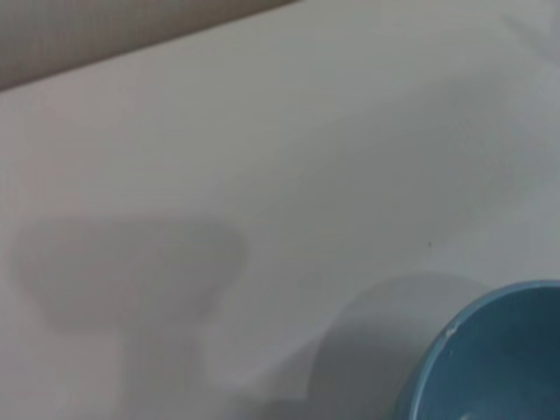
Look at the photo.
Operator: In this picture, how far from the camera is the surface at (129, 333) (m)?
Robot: About 0.242 m
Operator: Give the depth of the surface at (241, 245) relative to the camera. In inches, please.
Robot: About 10.8 in
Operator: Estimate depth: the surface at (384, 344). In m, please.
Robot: About 0.263 m
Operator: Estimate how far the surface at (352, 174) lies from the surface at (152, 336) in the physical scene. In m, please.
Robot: About 0.143 m
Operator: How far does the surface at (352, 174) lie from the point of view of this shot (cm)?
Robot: About 30.8 cm
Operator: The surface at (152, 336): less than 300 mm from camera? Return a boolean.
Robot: True
